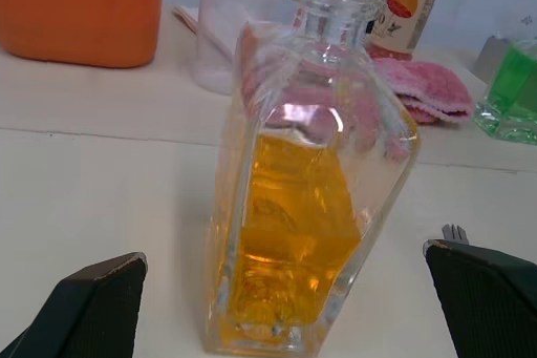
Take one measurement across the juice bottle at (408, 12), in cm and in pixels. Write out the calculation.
Physical size ≈ 5.5 cm
Edge pixels: (384, 3), (426, 20)
Size in pixels = √((426 - 384)² + (20 - 3)²) = 45 px
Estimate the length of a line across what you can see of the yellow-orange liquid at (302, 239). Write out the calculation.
Physical size ≈ 4.1 cm
Edge pixels: (242, 228), (353, 249)
Size in pixels = √((353 - 242)² + (249 - 228)²) = 113 px
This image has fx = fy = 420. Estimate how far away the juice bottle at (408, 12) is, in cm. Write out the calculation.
Depth = focal length × physical size / size in pixels = 420 × 5.5 / 45 = 51.3 cm
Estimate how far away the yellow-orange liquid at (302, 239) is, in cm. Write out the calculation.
Depth = focal length × physical size / size in pixels = 420 × 4.1 / 113 = 15.2 cm
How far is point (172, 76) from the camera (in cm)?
41.1
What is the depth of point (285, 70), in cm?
13.1
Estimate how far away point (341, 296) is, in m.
0.17
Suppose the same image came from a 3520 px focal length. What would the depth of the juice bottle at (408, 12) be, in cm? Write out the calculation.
Depth = focal length × physical size / size in pixels = 3520 × 5.5 / 45 = 430.2 cm
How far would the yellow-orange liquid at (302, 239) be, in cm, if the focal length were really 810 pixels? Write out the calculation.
Depth = focal length × physical size / size in pixels = 810 × 4.1 / 113 = 29.4 cm
